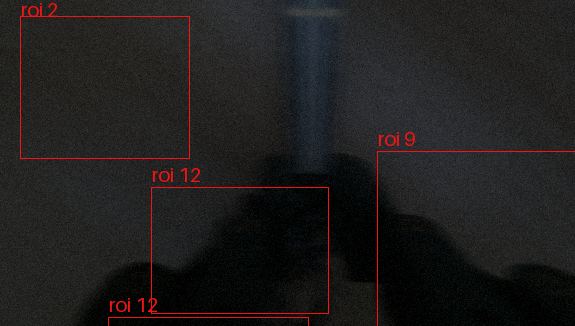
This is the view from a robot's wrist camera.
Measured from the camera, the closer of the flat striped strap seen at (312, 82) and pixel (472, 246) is the flat striped strap seen at (312, 82).
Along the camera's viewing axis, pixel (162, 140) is 110 mm out.
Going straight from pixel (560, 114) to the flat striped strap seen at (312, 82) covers 96 mm.
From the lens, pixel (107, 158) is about 111 mm away.
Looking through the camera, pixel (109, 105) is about 109 mm away.
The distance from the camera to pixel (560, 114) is 106 mm.
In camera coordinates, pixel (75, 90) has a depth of 109 mm.
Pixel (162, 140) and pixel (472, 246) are 124 mm apart.
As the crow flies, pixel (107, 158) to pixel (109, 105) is 20 mm.
